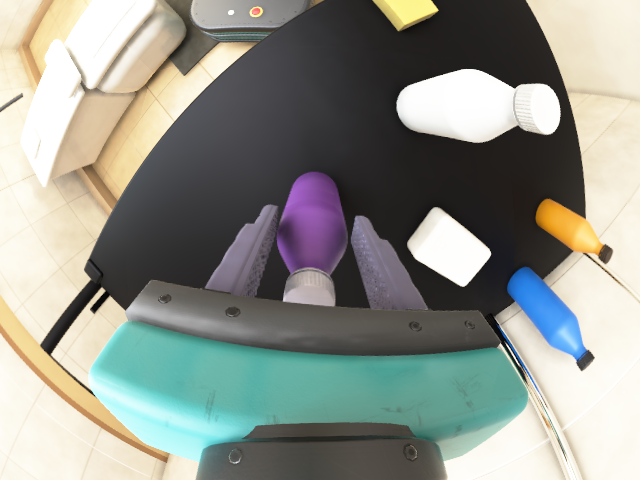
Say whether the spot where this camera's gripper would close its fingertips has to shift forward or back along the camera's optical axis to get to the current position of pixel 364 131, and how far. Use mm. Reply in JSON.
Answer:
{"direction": "forward", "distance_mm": 94}

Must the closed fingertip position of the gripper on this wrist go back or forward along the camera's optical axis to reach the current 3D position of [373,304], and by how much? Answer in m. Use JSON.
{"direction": "back", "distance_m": 0.077}

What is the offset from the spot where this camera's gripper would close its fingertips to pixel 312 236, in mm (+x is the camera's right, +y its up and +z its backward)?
(-2, -11, 25)

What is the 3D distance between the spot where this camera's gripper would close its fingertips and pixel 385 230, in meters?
0.19

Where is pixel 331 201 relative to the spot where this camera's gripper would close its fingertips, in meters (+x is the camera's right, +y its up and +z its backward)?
(0.015, 0.023, -0.024)

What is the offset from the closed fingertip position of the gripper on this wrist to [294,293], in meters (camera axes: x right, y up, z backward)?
(-0.011, -0.045, 0.066)

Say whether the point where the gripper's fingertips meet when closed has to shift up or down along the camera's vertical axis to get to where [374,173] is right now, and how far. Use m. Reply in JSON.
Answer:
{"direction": "up", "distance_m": 0.078}

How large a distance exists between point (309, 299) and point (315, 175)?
7.71 inches

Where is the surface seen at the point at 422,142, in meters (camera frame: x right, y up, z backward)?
(0.143, 0.136, -0.306)

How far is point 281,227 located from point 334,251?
0.05 meters

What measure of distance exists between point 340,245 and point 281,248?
48 mm

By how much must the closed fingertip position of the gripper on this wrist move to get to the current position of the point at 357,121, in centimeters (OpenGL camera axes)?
(5.3, 14.1, -8.8)

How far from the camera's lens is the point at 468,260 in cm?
33.7

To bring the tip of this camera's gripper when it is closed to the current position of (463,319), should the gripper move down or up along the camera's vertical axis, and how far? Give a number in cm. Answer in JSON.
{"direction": "down", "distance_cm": 4.4}

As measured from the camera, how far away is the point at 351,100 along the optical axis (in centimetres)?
28.3

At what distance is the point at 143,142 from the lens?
106.1cm

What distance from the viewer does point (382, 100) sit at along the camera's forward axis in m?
0.28

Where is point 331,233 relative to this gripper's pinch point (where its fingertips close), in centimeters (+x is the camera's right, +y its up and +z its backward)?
(1.3, -0.9, 1.6)

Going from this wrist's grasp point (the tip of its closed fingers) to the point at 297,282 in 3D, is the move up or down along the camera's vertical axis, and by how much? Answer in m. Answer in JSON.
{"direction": "down", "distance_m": 0.039}

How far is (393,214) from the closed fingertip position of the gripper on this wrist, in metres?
0.19
